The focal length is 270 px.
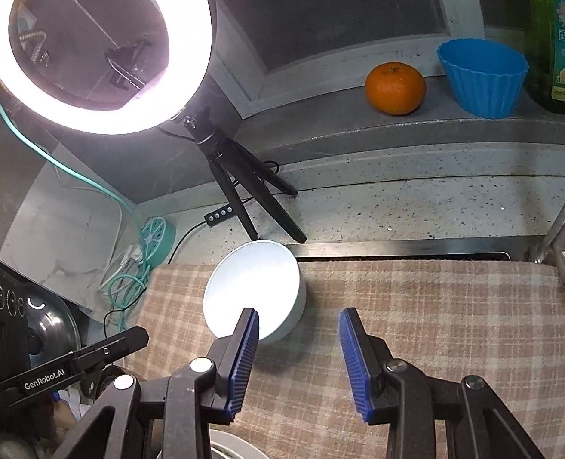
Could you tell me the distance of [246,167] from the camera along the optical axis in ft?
0.94

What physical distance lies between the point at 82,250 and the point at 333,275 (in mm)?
560

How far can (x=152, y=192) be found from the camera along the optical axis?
55.1cm

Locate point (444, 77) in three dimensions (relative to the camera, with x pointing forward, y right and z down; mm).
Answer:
(281, 225, -224)

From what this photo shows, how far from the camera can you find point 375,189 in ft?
1.14

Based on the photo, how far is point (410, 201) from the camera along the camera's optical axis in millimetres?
312

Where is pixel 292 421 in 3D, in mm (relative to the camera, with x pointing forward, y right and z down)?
(208, 7, 185)

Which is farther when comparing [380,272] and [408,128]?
[408,128]

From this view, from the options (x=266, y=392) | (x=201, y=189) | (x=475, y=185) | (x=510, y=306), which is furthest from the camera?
(x=201, y=189)

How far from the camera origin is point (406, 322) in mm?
214

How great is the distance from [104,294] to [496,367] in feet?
2.32

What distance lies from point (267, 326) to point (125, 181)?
1.686 feet

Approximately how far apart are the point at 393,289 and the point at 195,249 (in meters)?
0.35

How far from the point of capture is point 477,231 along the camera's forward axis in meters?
0.25

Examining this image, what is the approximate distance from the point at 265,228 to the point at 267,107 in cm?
21.4

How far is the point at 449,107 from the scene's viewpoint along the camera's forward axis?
0.25 metres

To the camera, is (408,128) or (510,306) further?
(408,128)

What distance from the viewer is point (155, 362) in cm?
33.1

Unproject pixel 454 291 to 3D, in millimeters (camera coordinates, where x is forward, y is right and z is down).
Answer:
(203, 158, 56)

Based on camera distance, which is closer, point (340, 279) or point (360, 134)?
point (340, 279)

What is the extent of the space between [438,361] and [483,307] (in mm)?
65

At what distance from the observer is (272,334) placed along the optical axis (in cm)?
21.3

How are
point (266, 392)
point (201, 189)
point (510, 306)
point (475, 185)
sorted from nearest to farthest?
point (510, 306), point (266, 392), point (475, 185), point (201, 189)
